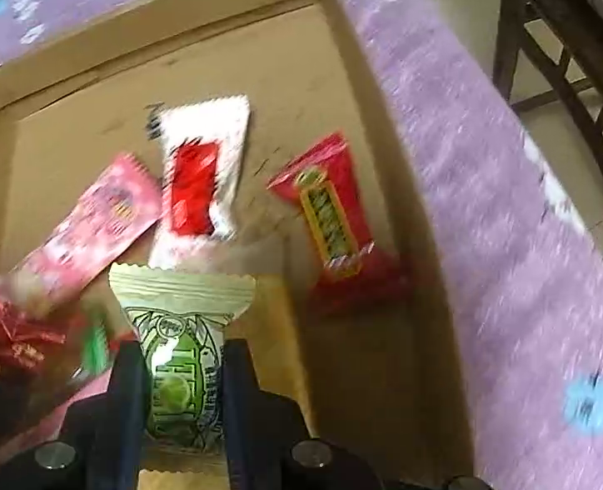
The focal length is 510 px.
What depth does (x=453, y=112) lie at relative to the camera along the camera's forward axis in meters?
0.208

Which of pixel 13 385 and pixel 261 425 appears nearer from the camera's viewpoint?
pixel 261 425

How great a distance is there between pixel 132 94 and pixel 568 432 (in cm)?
25.2

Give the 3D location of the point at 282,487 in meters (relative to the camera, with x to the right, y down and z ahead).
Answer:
(-0.001, 0.041, 0.080)

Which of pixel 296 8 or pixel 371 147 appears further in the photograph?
pixel 296 8

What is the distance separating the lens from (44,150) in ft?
0.839

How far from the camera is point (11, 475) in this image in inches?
2.60

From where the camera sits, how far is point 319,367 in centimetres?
17.7

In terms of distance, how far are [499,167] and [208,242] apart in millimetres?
119

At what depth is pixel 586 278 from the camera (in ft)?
0.563

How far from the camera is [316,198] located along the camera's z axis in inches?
7.16

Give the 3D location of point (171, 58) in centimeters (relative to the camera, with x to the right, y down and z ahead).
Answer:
(-6.7, -9.9, 25.3)

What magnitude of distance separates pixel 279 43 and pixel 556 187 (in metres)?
0.146

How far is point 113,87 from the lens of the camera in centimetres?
25.7

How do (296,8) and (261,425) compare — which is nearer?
(261,425)

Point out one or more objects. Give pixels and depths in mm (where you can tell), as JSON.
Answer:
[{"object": "cream-and-green packet", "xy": [181, 352], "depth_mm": 112}, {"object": "tray", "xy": [369, 94]}]

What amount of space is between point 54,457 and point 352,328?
12.2 cm

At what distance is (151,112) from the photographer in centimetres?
24.2
